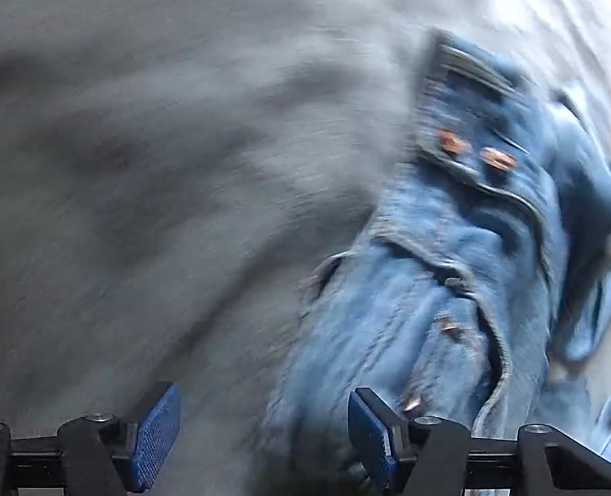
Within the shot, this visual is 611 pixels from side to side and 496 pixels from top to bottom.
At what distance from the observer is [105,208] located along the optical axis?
0.533 ft

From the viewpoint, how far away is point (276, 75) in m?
0.21

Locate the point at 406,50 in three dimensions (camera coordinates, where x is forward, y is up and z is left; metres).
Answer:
(0.280, 0.118, -0.061)

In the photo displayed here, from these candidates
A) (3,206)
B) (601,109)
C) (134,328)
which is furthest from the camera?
(601,109)

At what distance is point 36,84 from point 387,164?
0.561 ft

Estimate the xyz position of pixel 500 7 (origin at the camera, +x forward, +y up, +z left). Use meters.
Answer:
(0.388, 0.215, -0.176)

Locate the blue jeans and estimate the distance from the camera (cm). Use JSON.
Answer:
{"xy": [457, 281], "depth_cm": 22.2}

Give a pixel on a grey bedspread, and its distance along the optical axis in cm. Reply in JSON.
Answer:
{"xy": [29, 107], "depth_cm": 14.3}

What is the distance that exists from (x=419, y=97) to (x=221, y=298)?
6.74 inches

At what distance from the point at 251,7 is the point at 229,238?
0.11 metres

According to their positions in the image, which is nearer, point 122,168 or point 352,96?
point 122,168

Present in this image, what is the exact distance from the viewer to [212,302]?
0.19 meters

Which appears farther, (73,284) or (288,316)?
(288,316)

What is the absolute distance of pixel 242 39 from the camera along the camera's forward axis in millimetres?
204

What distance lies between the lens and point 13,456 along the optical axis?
3.18 inches

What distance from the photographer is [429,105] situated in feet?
0.89

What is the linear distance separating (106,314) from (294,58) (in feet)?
0.47

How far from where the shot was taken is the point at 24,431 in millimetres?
137

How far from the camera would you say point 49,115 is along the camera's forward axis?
0.15 m
